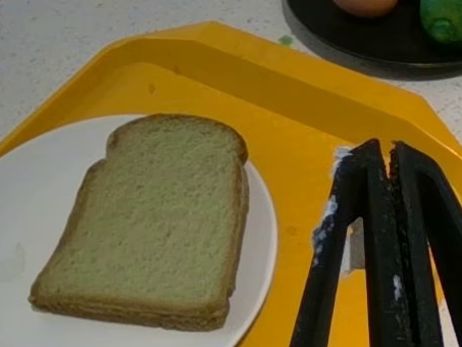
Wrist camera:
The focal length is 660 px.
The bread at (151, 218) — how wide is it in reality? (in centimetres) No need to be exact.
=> 10
